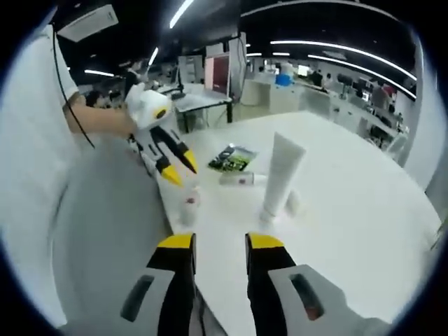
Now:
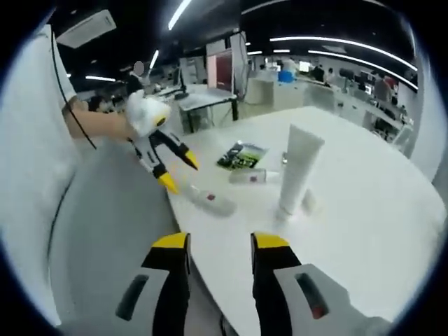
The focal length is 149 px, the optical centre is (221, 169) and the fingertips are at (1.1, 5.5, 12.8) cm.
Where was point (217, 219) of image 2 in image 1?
[206, 219]
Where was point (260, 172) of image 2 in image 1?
[248, 175]
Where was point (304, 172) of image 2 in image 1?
[287, 177]
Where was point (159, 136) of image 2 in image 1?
[158, 133]
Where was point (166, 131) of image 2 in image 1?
[166, 127]
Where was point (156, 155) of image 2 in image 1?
[158, 148]
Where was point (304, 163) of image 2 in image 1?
[287, 169]
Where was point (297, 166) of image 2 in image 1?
[281, 171]
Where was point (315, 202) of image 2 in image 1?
[299, 205]
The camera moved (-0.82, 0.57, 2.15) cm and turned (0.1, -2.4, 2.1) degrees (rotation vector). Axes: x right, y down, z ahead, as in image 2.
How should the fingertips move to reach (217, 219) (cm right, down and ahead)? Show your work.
Match in image 1: (206, 219)
Lens distortion: small
Without the rotation = (206, 219) rotated by (-0.1, 2.4, -2.1) degrees = (214, 220)
Disparity in x = 214 − 217 = -3 px, too small to triangulate
Estimated depth ≈ 30.1 cm
Right of the camera ≈ -0.8 cm
Down from the camera ≈ 10.6 cm
From the fingertips = (right, down, depth) − fingertips = (-0.8, 10.6, 30.1) − (1.1, 5.5, 12.8) = (-1.9, 5.1, 17.3) cm
Would the fingertips close on that exact spot? no
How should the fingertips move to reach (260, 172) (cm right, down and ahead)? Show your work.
Match in image 1: (248, 175)
Lens distortion: small
Without the rotation = (248, 175) rotated by (-0.1, 2.4, -2.1) degrees = (255, 174)
Disparity in x = 255 − 260 = -5 px, too small to triangulate
Estimated depth ≈ 36.0 cm
Right of the camera ≈ 9.8 cm
Down from the camera ≈ 0.8 cm
From the fingertips = (right, down, depth) − fingertips = (9.8, 0.8, 36.0) − (1.1, 5.5, 12.8) = (8.7, -4.7, 23.2) cm
Would the fingertips close on that exact spot? no
